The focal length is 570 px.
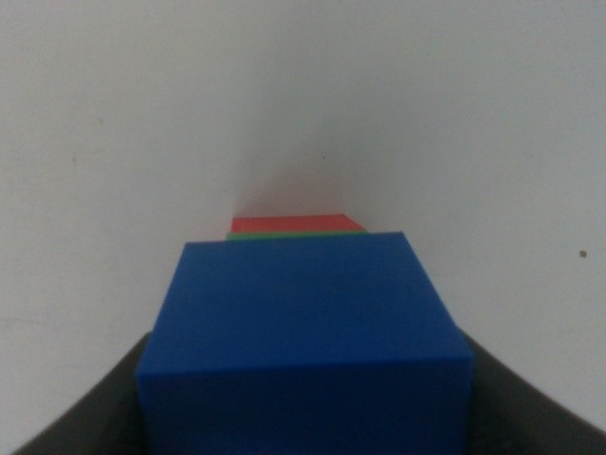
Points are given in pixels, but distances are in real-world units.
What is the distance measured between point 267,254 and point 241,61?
0.129 m

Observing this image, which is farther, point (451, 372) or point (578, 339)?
point (578, 339)

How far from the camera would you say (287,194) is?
0.814 feet

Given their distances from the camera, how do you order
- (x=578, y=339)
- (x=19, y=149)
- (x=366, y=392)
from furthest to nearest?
(x=578, y=339) → (x=19, y=149) → (x=366, y=392)

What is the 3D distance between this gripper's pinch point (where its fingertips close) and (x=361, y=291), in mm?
19

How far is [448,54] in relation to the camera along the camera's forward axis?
0.811ft

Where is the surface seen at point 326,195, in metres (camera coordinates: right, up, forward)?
(0.010, 0.014, 0.250)

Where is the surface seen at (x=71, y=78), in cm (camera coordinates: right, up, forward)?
(-9.6, 6.1, 23.6)

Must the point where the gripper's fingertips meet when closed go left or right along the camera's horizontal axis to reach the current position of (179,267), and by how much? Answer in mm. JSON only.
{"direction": "left", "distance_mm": 32}

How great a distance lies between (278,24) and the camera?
0.788ft

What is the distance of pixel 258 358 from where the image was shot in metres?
0.096

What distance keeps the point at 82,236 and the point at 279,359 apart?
0.175 meters

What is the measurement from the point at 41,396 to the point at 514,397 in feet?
0.743

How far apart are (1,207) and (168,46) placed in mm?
98

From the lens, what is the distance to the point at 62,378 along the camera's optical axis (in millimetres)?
251

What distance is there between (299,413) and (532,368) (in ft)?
0.674

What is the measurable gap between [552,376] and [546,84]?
13.3 centimetres

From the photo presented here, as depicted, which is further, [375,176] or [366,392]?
[375,176]

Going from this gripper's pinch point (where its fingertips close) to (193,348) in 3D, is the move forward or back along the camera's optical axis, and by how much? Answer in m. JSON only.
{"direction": "back", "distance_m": 0.020}

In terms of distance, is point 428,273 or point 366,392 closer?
point 366,392

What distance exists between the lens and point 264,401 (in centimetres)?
9.3

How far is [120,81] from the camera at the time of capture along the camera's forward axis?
0.238m

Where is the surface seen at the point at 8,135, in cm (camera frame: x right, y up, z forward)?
(-12.2, 3.8, 23.7)

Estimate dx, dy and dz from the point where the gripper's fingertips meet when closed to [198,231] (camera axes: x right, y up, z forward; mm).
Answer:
(-47, 27, 128)

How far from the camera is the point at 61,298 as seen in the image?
24.6 centimetres

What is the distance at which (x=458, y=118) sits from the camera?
0.251 m

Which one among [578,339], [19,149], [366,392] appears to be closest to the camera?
[366,392]
